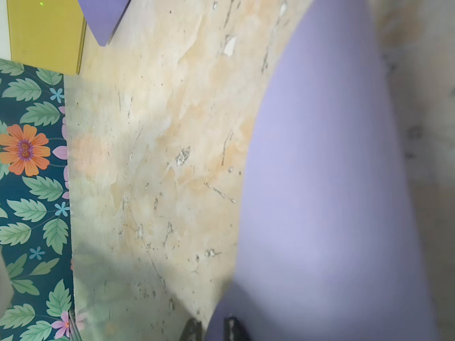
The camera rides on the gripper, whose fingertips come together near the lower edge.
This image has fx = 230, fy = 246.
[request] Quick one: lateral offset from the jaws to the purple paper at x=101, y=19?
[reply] Probably 8.9 cm to the left.
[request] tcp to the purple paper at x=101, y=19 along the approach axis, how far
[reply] Looks like 16.8 cm.
